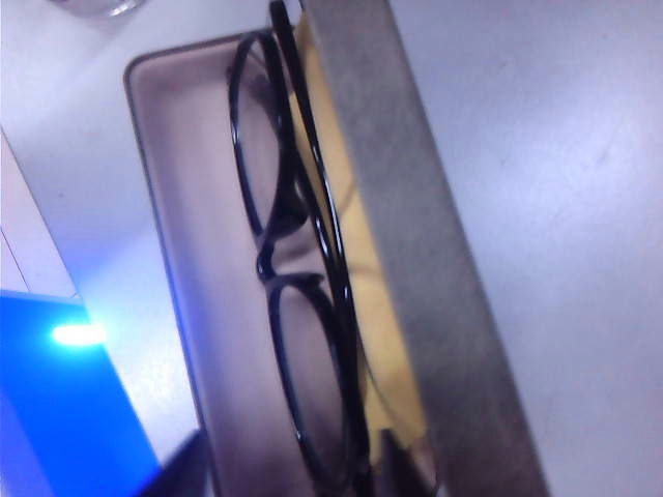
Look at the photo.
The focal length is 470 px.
From where this photo was taken, how far away is the surface at (576, 405)?
A: 25 centimeters B: 8 centimeters C: 14 centimeters
Answer:
C: 14 centimeters
What is the distance between the surface at (204, 408) and the surface at (576, 405), measured point to point?
A: 24 centimeters B: 7 centimeters C: 13 centimeters
Answer:
C: 13 centimeters
Measure the surface at (571, 271) to the surface at (496, 99), straight line.
A: 13 centimeters B: 1 centimeter C: 3 centimeters D: 6 centimeters
Answer:
D: 6 centimeters
Please compare the surface at (86, 182) and the surface at (496, 99) and say which is nearer to the camera.
A: the surface at (496, 99) B: the surface at (86, 182)
Answer:
A: the surface at (496, 99)
How much distance separates the camera from the surface at (204, 408)?
A: 5 centimeters B: 9 centimeters C: 3 centimeters D: 18 centimeters
Answer:
D: 18 centimeters
